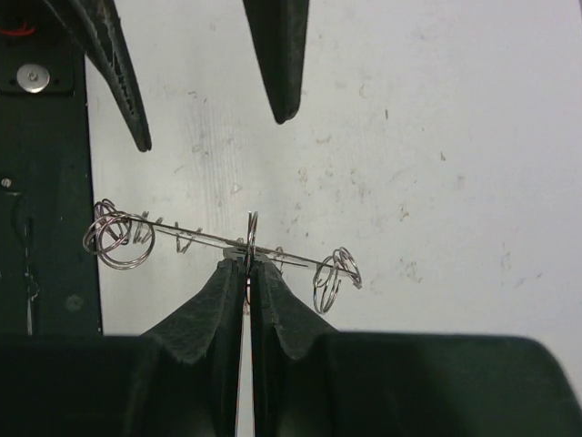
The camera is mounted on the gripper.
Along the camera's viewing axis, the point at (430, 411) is 0.030 m out.
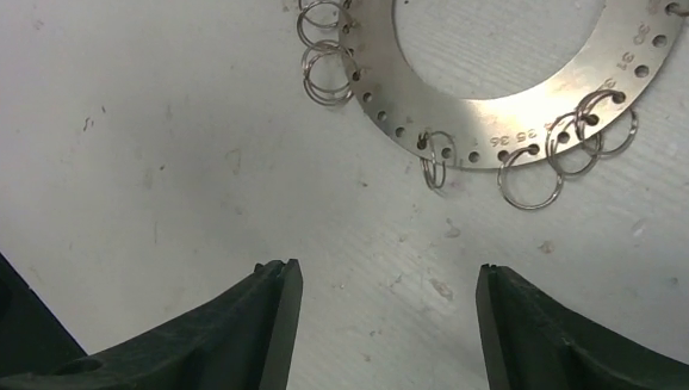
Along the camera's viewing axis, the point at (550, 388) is 0.080 m out.
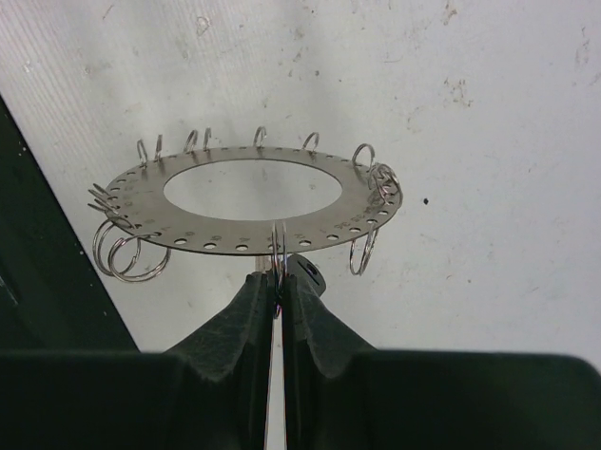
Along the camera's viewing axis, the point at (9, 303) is 0.310 m out.
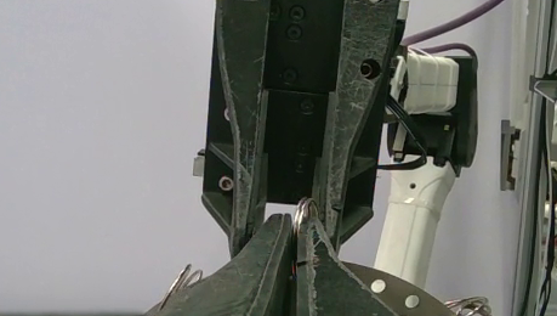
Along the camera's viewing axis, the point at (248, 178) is 0.169 m out.
